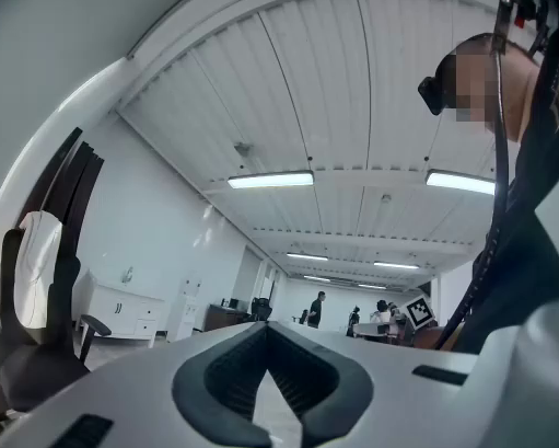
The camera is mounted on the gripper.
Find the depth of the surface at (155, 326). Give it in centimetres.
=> About 167.8 centimetres.
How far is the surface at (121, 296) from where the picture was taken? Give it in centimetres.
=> About 133.1 centimetres.
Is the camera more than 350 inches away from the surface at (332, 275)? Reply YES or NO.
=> NO.
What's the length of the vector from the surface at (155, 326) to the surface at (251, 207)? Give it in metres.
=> About 2.851 metres.
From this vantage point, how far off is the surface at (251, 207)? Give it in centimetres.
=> About 360.4 centimetres.
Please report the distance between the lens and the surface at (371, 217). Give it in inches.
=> About 114.8 inches.
